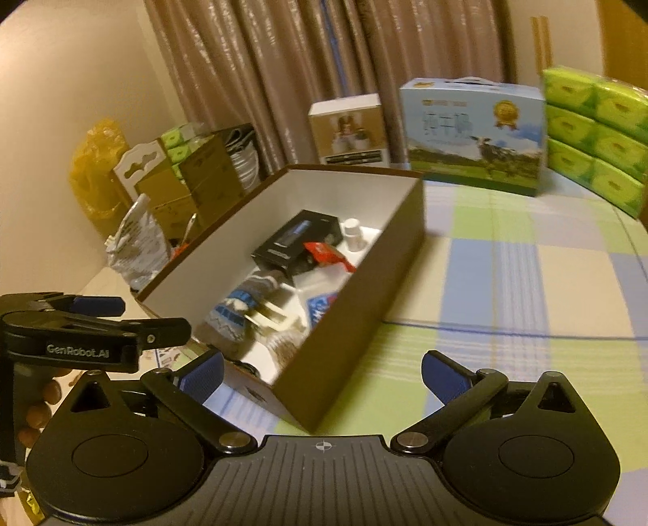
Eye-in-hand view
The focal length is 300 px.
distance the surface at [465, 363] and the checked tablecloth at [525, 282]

15.4cm

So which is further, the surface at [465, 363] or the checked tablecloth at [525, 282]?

the checked tablecloth at [525, 282]

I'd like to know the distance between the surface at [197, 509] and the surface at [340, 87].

150.0cm

